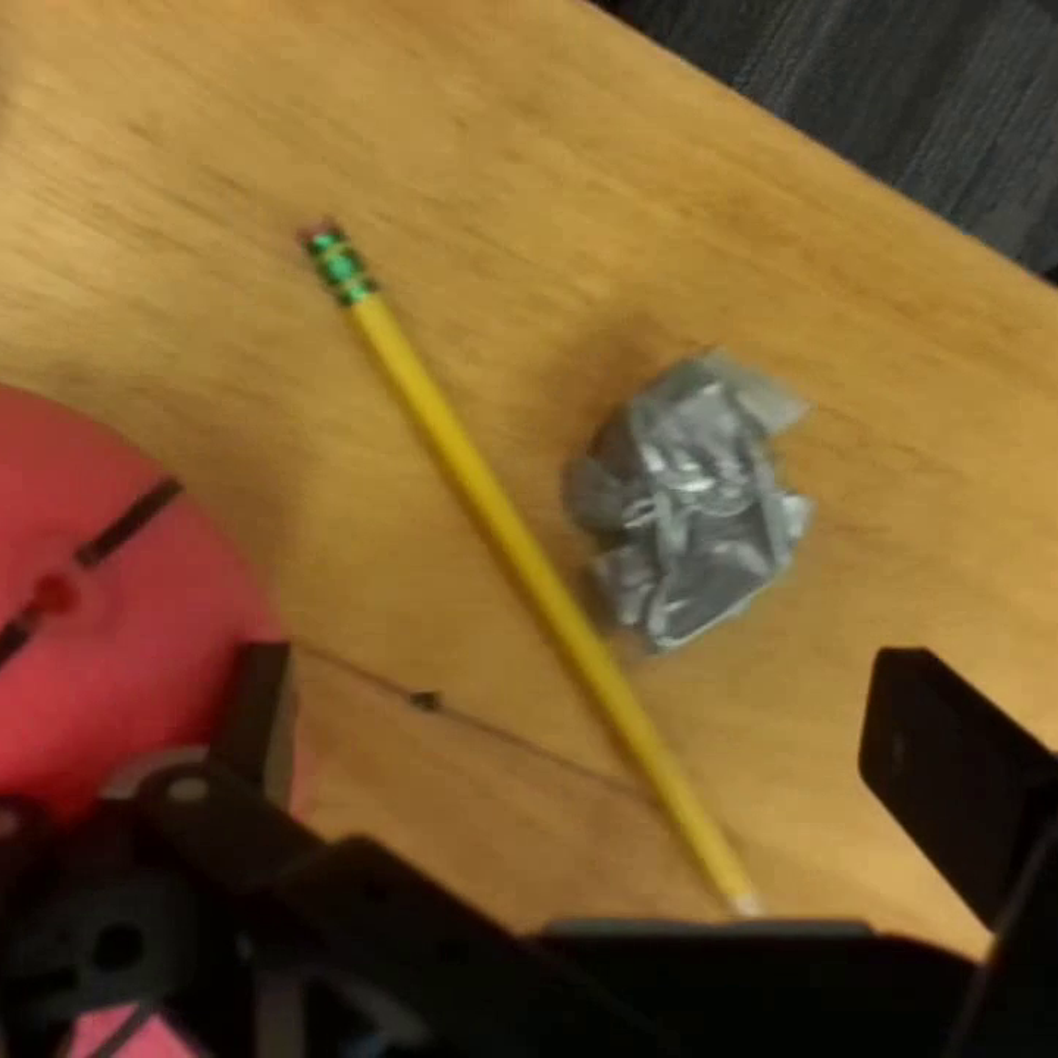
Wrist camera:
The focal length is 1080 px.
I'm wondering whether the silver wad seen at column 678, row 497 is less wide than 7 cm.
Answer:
yes
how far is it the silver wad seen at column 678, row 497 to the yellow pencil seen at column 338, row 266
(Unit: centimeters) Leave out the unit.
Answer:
8
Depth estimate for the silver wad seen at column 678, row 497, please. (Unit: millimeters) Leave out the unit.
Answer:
211
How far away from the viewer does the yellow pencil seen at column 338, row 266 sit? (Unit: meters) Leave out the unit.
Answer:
0.21
